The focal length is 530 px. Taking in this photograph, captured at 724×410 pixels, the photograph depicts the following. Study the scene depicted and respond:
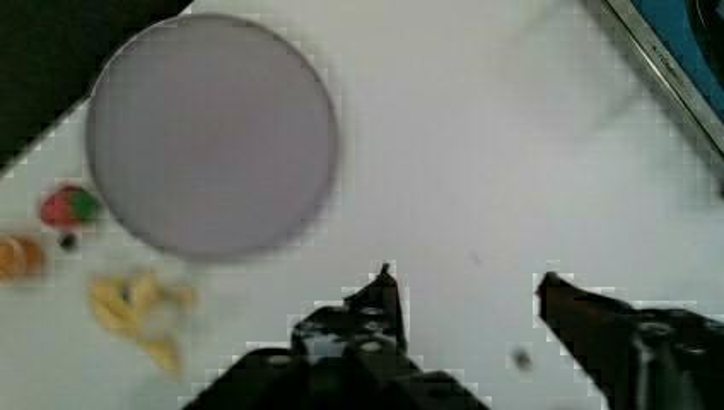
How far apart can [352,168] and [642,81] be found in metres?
0.313

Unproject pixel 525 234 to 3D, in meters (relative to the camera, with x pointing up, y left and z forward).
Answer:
(-0.036, -0.159, 0.541)

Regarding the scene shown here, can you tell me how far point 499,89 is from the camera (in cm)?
54.6

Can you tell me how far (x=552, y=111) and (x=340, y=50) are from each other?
228mm

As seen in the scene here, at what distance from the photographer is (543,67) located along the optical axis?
1.793ft

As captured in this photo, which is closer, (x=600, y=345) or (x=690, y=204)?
(x=600, y=345)

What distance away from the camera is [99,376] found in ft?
1.759

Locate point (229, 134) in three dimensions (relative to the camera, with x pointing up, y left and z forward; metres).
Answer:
(0.066, 0.143, 0.537)

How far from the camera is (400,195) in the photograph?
544mm

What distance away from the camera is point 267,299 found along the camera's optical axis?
1.769 ft

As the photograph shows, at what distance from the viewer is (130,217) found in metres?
0.535

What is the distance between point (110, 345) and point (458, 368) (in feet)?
1.162

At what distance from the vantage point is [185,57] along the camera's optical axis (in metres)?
0.519

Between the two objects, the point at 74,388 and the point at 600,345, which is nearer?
the point at 600,345

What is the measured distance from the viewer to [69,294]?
1.759ft

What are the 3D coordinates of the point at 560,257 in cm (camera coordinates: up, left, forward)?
(-5.9, -19.5, 54.0)

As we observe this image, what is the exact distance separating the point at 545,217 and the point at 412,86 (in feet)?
0.632

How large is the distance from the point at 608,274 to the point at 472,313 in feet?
0.476

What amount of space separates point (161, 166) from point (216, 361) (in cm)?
20.5

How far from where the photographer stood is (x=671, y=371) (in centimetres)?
10.9

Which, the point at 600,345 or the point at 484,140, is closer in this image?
the point at 600,345
